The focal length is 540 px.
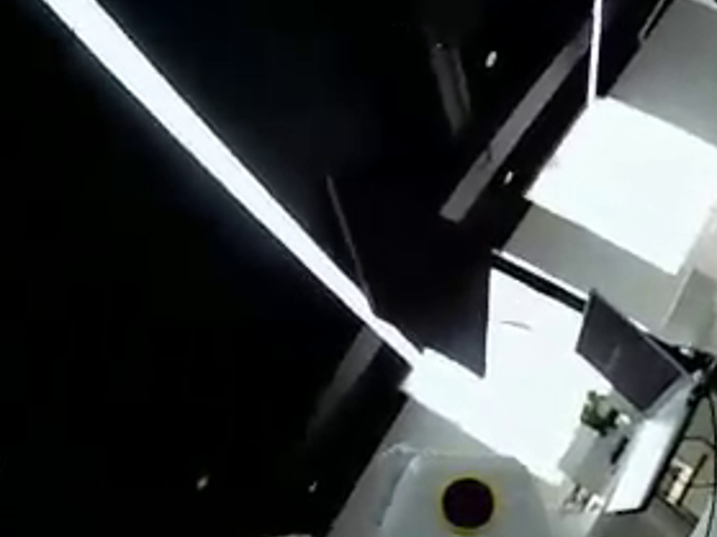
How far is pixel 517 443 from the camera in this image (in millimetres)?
3809

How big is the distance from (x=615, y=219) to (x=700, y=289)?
241.2cm

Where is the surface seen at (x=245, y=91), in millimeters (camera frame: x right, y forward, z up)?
(-537, 2348, 810)

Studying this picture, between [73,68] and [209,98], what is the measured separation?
642 millimetres

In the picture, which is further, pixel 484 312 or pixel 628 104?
pixel 628 104

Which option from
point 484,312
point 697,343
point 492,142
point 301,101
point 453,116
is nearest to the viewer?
point 484,312

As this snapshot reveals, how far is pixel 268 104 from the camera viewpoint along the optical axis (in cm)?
248.8

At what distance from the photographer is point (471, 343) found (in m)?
1.17

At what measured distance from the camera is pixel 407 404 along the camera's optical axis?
4.36 metres

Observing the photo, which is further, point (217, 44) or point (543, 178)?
point (543, 178)

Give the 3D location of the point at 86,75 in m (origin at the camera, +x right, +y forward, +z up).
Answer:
(-1.066, 1.801, 0.765)

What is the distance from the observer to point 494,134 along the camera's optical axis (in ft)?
13.29

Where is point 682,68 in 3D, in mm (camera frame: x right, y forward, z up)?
(2997, 4408, 2144)

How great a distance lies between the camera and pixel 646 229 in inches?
162.44

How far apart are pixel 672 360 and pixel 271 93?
7.085 feet

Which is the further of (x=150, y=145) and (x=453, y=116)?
(x=453, y=116)

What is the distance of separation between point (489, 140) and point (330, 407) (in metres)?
2.35

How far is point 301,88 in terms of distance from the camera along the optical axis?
2591 millimetres

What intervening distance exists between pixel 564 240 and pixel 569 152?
89.8 centimetres

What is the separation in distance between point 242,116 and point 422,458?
238.4 cm

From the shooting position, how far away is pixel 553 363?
12.575 feet

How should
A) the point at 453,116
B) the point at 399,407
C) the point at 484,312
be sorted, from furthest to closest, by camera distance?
the point at 399,407 → the point at 453,116 → the point at 484,312

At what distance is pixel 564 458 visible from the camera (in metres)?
2.48
